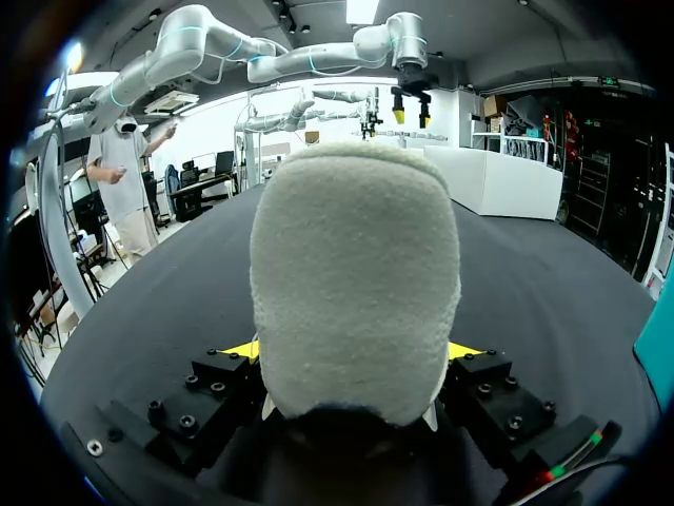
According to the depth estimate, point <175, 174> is 1.97 metres from the camera.
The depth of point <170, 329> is 0.14 metres.
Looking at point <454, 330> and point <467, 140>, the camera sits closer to point <454, 330>.
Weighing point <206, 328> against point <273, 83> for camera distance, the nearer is point <206, 328>.
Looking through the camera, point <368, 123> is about 1.54 metres away.
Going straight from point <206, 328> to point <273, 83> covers 5.20 metres.
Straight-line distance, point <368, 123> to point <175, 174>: 2.41 metres.
